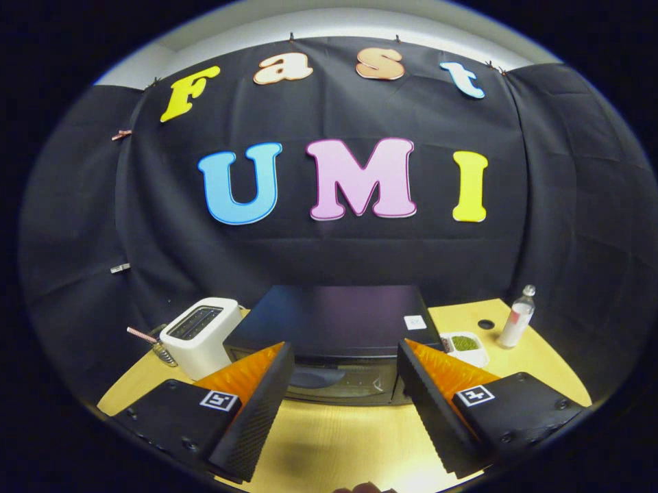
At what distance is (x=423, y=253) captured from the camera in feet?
2.517

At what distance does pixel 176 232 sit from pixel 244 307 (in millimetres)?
443

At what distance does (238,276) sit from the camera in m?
0.799

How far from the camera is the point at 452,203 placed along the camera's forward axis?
28.50 inches

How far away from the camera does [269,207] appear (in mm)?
740

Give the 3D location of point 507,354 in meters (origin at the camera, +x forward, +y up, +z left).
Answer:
(0.351, -0.298, -0.432)

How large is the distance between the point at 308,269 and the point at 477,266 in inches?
26.99

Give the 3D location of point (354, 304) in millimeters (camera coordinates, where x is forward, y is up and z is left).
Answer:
(383, -117, -45)

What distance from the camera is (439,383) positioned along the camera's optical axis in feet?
0.254

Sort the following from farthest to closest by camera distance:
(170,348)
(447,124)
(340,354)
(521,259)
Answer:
(521,259)
(447,124)
(170,348)
(340,354)

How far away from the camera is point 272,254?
2.559ft

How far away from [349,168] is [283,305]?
54.0cm

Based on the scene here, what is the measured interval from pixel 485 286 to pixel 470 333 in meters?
0.469

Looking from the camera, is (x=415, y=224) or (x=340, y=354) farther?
(x=415, y=224)

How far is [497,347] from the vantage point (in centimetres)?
39.1

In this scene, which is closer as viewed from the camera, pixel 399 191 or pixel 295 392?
pixel 295 392

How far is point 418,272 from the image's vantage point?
78.4cm

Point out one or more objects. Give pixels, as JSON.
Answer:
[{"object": "table", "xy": [342, 445]}]
